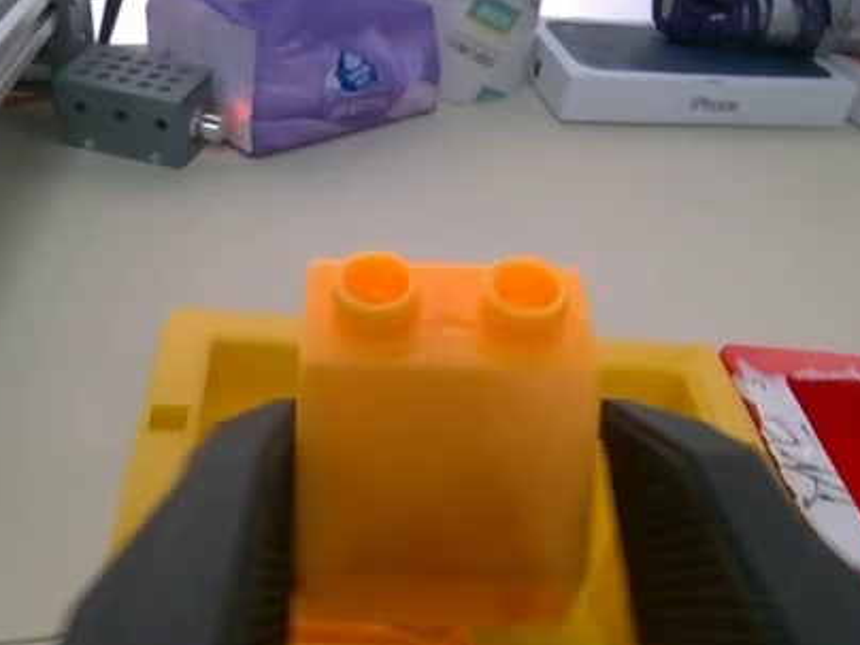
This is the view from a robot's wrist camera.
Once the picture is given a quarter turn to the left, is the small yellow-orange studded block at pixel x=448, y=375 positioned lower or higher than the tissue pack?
Higher.

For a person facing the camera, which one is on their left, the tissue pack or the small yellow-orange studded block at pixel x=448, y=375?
The small yellow-orange studded block.

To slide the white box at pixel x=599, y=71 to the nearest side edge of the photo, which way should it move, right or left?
Right.

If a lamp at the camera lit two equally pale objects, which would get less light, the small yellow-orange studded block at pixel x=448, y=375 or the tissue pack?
The tissue pack.

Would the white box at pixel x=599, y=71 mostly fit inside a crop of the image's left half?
No.

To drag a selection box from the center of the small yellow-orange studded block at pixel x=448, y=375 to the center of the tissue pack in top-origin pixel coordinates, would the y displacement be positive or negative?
Negative.

